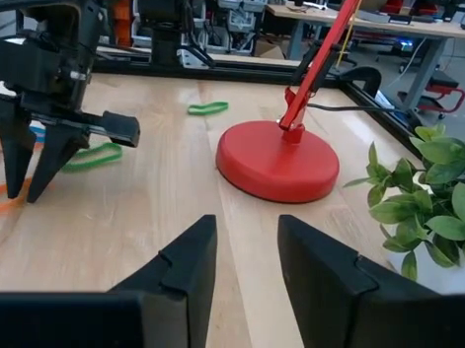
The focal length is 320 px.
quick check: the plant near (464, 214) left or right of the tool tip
right
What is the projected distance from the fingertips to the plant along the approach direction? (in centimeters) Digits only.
6.7
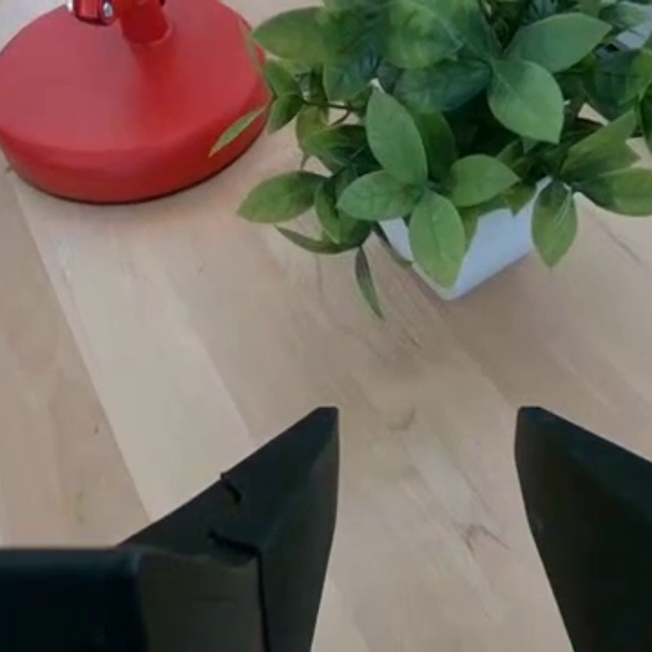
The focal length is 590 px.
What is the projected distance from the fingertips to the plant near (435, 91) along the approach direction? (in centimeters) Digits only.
6.4
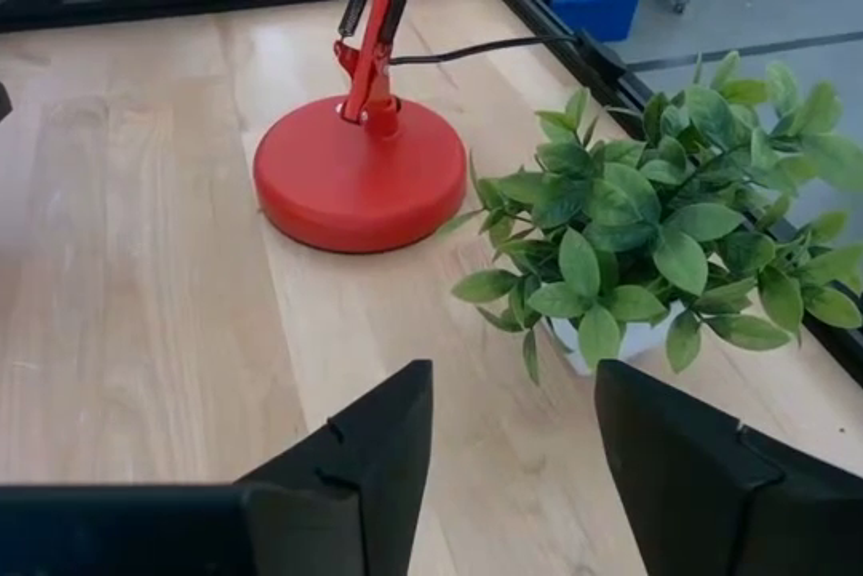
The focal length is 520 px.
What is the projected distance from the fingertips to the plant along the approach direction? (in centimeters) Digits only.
8.2
